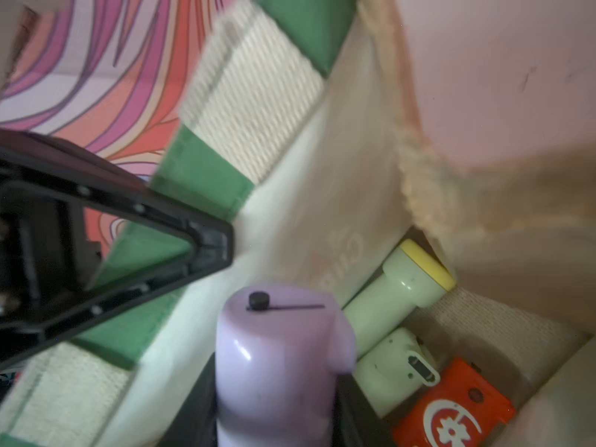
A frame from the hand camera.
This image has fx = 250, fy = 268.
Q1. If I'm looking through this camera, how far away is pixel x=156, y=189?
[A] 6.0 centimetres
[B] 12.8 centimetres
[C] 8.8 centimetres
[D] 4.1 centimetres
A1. C

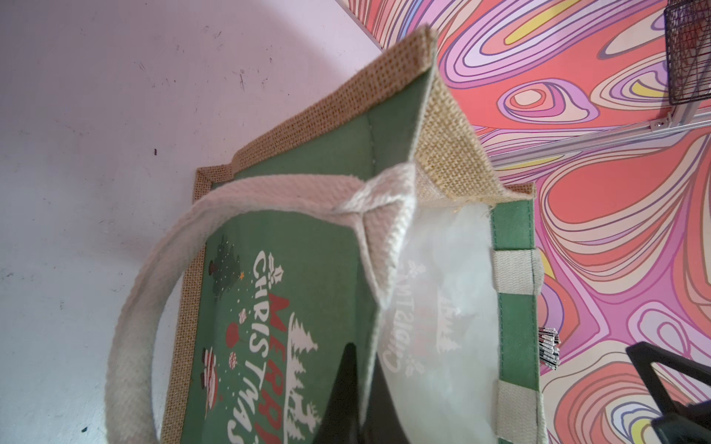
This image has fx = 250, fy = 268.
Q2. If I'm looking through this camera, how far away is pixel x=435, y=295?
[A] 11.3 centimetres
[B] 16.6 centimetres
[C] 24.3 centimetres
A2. C

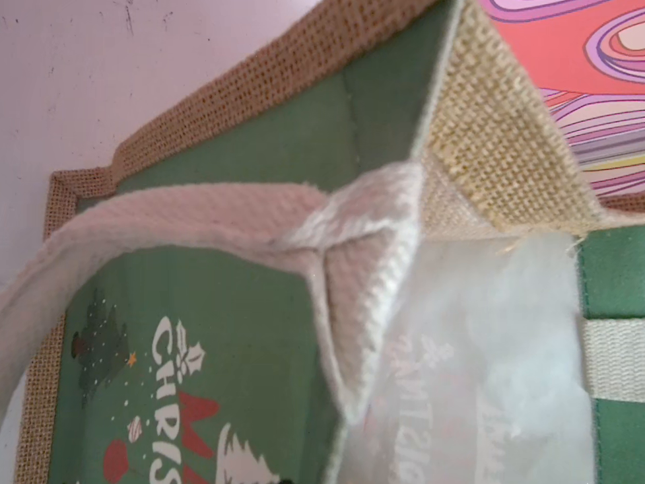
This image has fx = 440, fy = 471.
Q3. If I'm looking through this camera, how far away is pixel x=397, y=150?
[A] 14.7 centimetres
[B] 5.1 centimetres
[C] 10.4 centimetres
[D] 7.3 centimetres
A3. D

